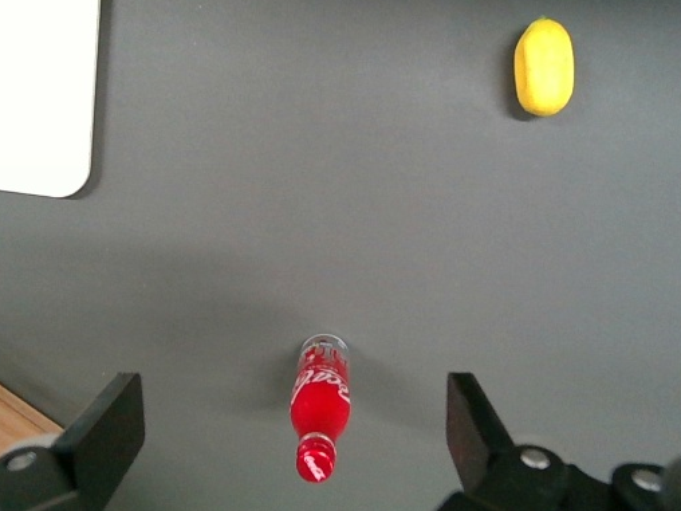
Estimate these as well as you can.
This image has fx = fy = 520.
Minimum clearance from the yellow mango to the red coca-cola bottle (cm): 28.6
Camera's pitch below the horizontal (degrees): 77
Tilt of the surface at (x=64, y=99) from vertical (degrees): 89
